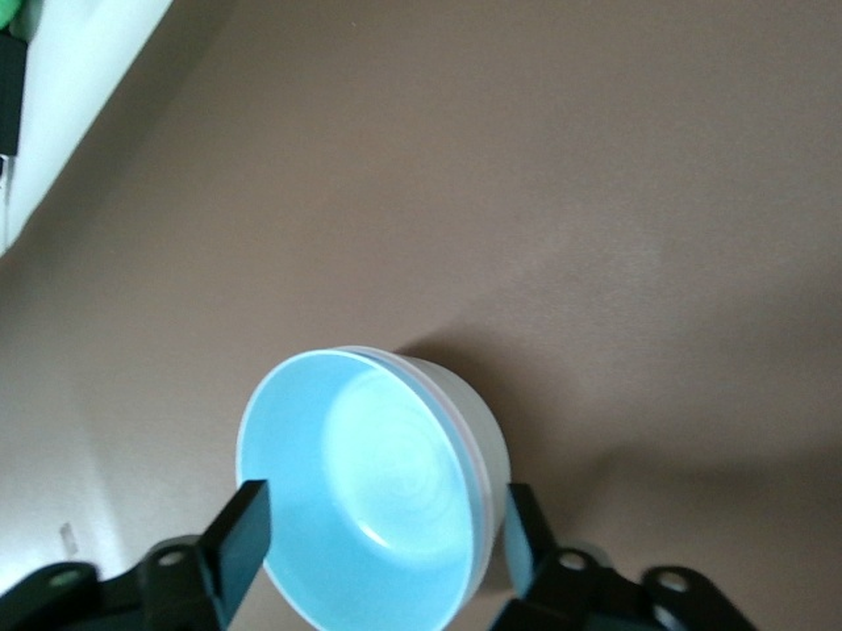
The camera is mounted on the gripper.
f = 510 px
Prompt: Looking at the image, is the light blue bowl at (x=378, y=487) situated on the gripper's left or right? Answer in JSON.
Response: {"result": "left"}

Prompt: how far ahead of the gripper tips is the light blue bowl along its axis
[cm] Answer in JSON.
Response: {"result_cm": 8.4}

